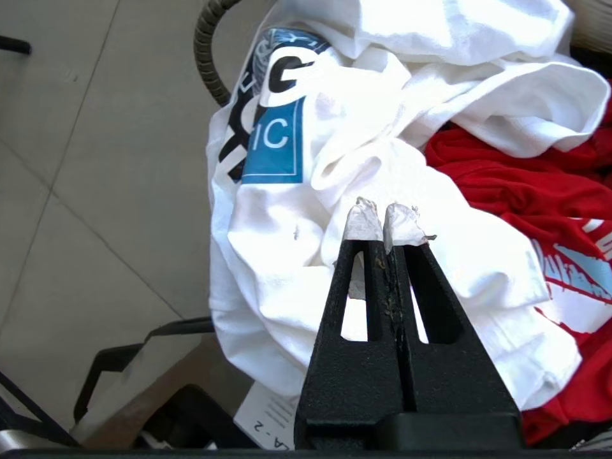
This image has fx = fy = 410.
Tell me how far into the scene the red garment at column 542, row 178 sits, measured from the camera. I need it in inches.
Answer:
8.7 inches
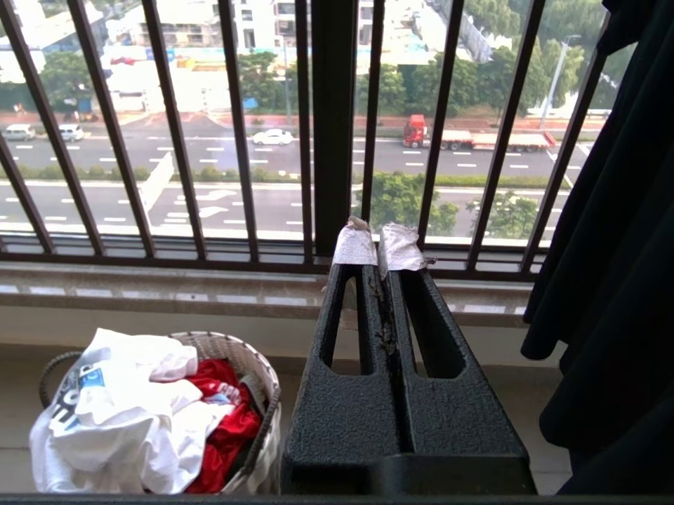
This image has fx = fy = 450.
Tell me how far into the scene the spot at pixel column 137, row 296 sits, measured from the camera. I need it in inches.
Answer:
41.6 inches
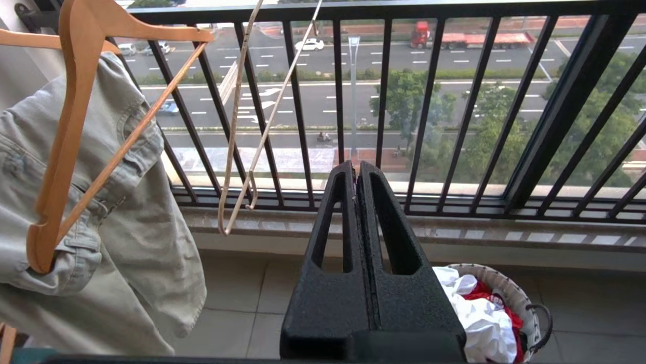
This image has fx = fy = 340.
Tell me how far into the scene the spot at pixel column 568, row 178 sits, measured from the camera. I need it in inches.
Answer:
43.8 inches
